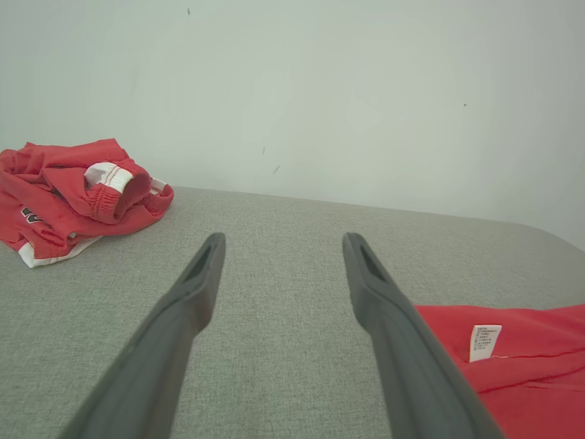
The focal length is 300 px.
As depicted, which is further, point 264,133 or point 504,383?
point 264,133

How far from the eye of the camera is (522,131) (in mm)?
677

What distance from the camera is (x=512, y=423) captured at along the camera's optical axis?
0.709 ft

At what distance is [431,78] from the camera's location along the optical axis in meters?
0.583

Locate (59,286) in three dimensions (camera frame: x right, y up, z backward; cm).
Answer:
(-19.3, -5.5, -23.0)

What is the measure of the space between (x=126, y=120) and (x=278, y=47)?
288 millimetres

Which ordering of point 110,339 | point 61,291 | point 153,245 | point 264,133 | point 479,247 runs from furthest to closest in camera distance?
point 264,133
point 479,247
point 153,245
point 61,291
point 110,339

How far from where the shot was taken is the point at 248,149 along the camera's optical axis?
570mm

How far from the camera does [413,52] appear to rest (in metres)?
0.555

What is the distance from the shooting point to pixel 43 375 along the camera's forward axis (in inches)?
6.77

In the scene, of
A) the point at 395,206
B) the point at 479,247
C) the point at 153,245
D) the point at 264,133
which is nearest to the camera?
the point at 153,245

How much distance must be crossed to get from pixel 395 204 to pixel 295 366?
0.551m

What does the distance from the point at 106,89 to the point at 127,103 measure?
0.036 meters

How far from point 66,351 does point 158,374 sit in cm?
19.1

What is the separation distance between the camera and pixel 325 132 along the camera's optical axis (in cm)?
58.6

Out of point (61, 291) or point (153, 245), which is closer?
point (61, 291)

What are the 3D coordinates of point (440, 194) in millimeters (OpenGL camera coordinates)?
(348, 59, -706)

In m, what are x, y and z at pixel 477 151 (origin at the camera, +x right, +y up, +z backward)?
(0.414, 0.152, -0.676)

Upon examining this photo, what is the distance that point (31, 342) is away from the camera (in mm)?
187

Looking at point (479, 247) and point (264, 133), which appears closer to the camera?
point (479, 247)

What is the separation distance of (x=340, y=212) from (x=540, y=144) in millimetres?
588

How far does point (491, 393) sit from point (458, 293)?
0.116 m

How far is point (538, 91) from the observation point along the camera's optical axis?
0.643 meters
